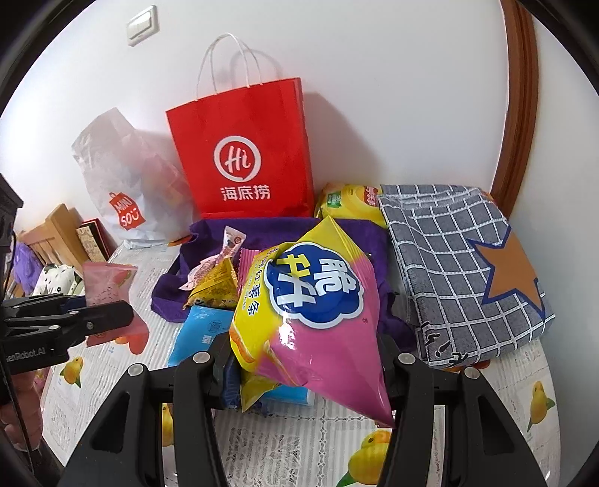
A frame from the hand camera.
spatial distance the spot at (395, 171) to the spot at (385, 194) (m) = 0.08
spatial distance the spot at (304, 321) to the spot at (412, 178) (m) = 0.48
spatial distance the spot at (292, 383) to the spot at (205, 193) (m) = 0.41
